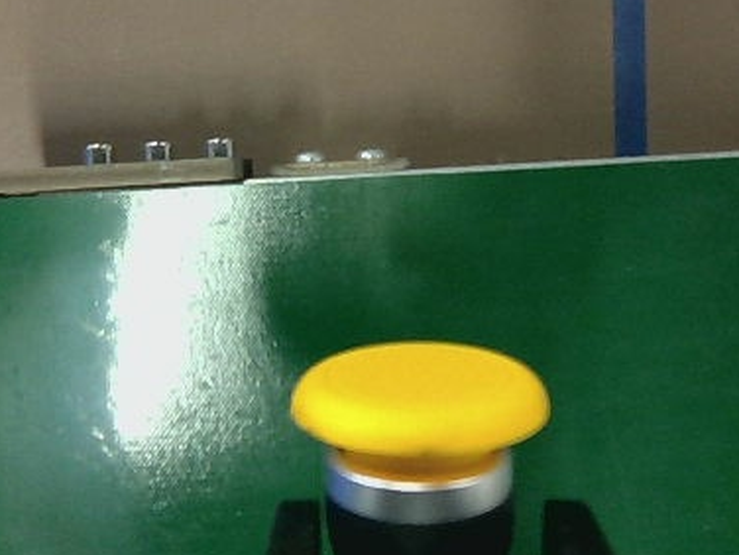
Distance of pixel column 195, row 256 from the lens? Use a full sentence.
In this image, the depth of pixel column 195, row 256 is roughly 21.4 centimeters.

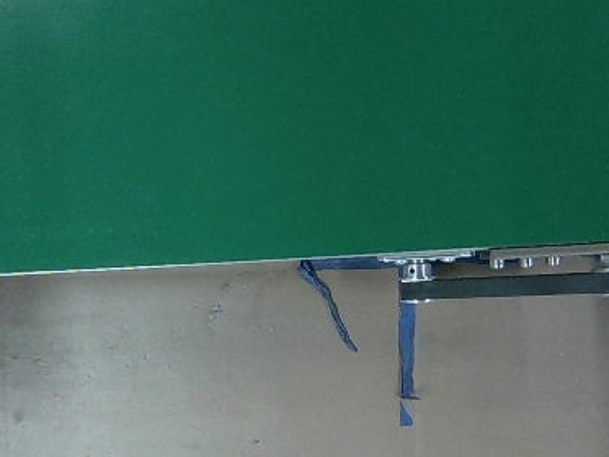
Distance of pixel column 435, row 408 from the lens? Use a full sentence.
In this image, the depth of pixel column 435, row 408 is roughly 46.2 centimeters.

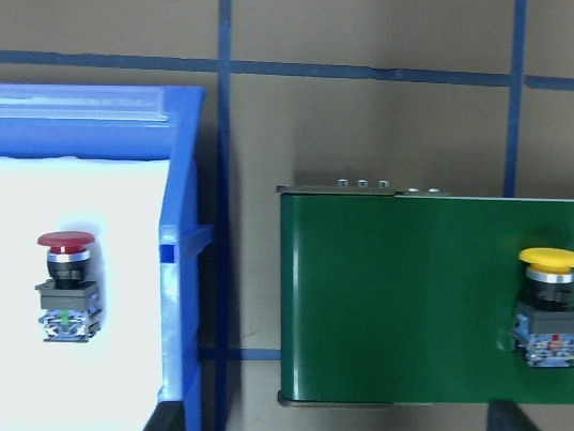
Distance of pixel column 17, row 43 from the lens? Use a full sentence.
In this image, the depth of pixel column 17, row 43 is roughly 40.8 centimeters.

